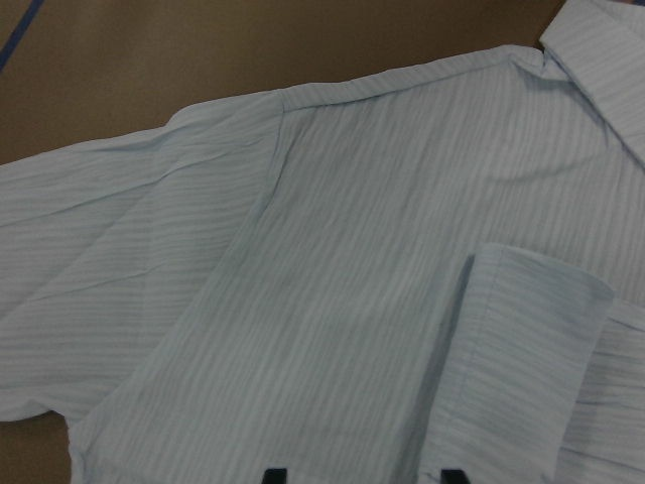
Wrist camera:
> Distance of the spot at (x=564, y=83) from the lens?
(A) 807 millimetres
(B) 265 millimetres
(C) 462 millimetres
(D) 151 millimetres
B
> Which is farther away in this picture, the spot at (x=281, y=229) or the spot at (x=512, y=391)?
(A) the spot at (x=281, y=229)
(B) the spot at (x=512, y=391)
A
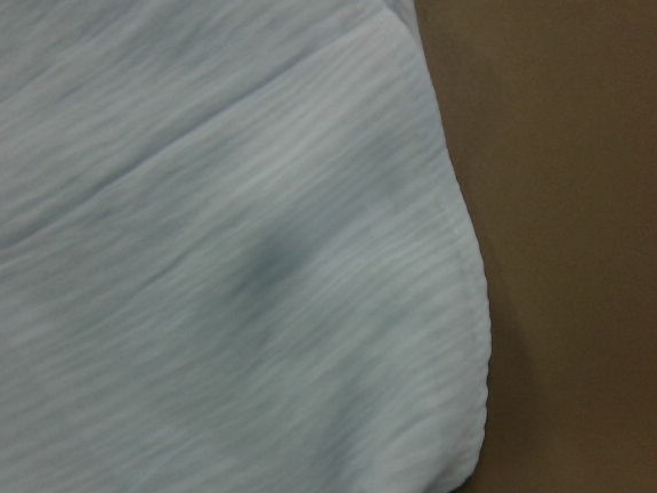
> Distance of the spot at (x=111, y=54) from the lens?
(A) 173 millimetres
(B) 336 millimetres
A
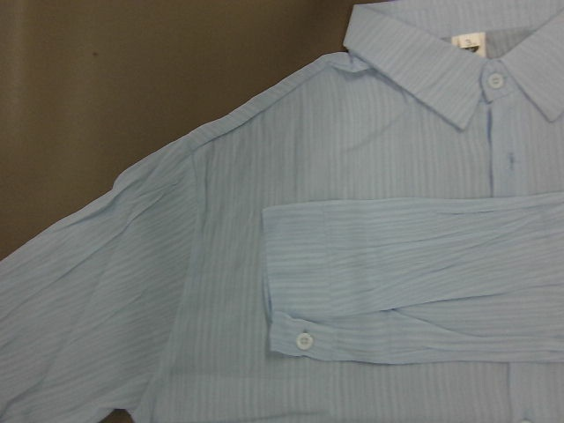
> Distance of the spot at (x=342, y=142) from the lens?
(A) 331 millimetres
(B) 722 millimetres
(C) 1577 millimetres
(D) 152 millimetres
A
